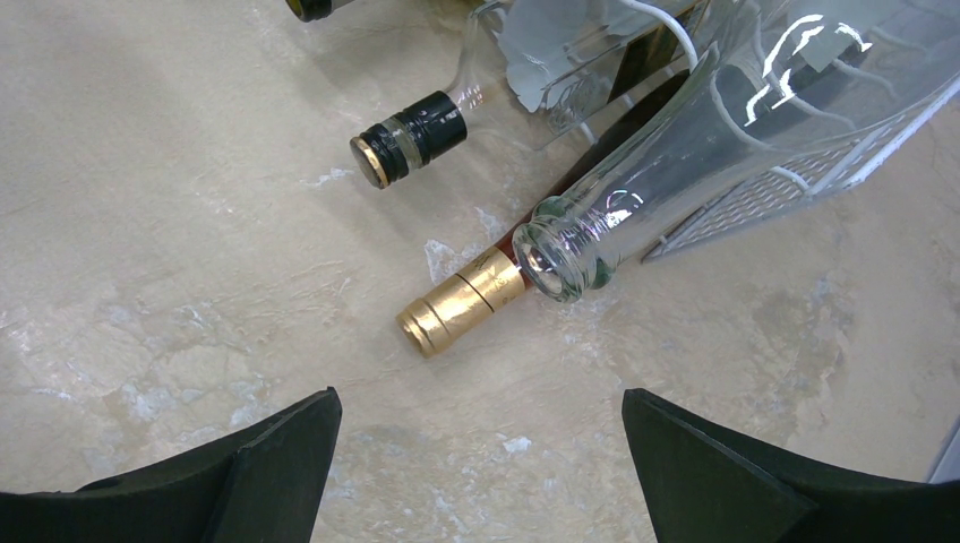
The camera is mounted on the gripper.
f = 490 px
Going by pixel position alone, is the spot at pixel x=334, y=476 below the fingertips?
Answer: Yes.
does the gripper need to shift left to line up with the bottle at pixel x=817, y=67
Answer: No.
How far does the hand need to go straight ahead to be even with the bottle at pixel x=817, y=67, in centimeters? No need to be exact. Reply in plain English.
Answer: Along the gripper's pointing direction, the bottle at pixel x=817, y=67 lies ahead of the fingertips by 9 cm.
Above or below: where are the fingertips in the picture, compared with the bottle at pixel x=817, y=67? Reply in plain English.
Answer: The fingertips appear below the bottle at pixel x=817, y=67 in the picture.
